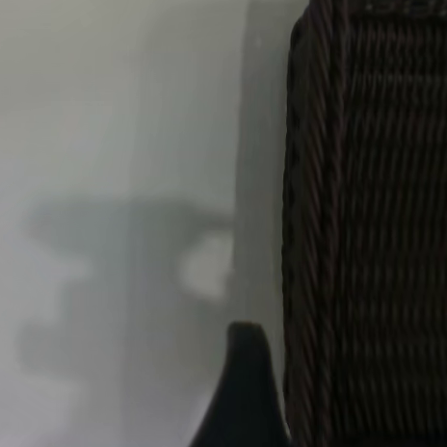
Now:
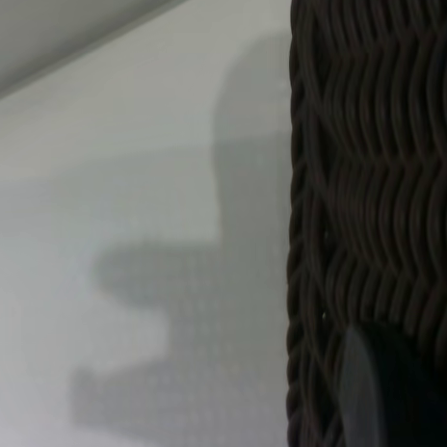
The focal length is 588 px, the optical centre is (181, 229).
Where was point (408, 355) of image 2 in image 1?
on the gripper
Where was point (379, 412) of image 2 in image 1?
on the gripper
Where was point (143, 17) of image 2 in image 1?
out of view
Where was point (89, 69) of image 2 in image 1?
out of view
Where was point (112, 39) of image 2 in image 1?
out of view
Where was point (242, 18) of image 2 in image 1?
out of view
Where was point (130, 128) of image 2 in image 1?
out of view
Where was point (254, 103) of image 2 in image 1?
out of view
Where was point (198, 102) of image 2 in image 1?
out of view
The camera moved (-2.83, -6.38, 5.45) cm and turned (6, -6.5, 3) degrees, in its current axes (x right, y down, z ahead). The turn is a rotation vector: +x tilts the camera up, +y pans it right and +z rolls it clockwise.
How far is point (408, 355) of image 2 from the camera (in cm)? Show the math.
Match in image 1: it moves with the camera, so can't triangulate
Estimated depth ≈ 10.9 cm
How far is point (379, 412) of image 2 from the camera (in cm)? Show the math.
Match in image 1: it moves with the camera, so can't triangulate
Estimated depth ≈ 9.2 cm
